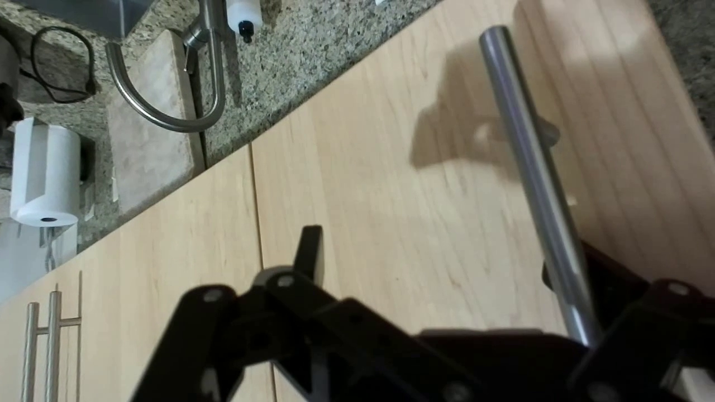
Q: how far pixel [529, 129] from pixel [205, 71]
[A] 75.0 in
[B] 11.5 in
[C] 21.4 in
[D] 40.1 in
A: [D]
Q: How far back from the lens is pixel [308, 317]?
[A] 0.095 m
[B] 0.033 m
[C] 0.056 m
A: [A]
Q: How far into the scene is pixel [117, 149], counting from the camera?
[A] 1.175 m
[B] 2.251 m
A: [A]
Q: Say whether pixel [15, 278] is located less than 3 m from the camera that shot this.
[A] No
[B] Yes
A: [B]
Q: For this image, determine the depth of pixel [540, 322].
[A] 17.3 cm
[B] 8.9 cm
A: [A]
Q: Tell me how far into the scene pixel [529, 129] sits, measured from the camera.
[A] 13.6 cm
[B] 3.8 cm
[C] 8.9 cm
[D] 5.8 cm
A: [A]
